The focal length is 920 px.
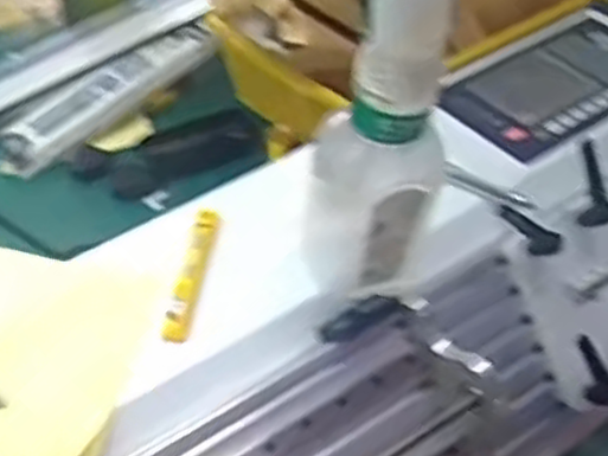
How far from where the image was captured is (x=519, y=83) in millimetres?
673

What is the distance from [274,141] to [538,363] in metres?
0.344

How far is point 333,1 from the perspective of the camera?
76.4 cm

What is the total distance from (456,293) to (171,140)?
13.98 inches

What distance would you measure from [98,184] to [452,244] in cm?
36.0

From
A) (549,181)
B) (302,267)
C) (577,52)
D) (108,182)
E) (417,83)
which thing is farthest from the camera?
(108,182)

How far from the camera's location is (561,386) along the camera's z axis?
587 millimetres

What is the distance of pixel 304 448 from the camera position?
1.611 ft

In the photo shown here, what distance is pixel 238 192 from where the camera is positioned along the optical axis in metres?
0.571

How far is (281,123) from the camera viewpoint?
2.818 ft

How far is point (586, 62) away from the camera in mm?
698

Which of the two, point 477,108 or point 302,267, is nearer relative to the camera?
point 302,267

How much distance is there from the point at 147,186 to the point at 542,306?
380 millimetres

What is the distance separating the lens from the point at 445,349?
525 millimetres

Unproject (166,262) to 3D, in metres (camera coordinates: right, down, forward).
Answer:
(-0.085, 0.021, 0.562)

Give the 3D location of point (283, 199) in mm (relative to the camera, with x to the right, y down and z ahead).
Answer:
(-13, -17, 564)

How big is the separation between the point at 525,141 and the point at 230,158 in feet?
0.922

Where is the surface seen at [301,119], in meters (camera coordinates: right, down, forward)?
(-0.004, -0.096, 0.829)

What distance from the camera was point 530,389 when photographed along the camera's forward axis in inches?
23.45

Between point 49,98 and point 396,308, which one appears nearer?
point 396,308

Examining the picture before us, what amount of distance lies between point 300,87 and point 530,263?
29.1cm

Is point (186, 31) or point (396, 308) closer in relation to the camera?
point (396, 308)

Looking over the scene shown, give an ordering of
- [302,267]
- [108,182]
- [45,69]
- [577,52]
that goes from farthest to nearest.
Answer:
[45,69]
[108,182]
[577,52]
[302,267]
